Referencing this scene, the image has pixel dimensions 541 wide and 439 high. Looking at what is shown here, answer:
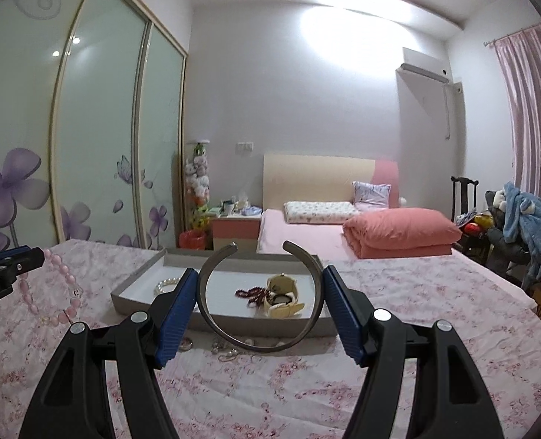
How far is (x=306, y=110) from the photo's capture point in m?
2.172

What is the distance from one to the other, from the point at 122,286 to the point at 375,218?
1.310m

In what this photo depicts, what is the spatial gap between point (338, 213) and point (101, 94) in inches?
77.93

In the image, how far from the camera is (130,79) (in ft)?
3.936

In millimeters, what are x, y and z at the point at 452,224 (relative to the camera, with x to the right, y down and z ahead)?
(1118, 40, 1078)

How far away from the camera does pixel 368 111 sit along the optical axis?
84.66 inches

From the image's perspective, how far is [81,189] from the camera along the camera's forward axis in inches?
36.31

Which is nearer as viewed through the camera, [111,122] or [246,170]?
[111,122]

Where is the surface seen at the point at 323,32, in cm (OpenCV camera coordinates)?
(65.0, -215.8, 194.1)

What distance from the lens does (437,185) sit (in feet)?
7.519

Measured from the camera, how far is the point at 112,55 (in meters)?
0.917

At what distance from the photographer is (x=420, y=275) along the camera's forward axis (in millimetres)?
411

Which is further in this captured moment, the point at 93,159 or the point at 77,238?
the point at 93,159

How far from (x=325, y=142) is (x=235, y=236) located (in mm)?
1318

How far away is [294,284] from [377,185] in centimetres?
216.9

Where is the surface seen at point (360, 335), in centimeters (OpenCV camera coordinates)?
(3.3, 4.2, 7.1)

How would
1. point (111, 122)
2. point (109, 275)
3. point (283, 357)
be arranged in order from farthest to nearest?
point (111, 122), point (109, 275), point (283, 357)

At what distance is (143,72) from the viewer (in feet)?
4.176

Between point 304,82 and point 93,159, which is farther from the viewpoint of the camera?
point 304,82

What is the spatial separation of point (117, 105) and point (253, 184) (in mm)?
1529

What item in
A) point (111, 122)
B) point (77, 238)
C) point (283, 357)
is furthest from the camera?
point (111, 122)

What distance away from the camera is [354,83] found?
2.084 m

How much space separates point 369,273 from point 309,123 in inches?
82.04
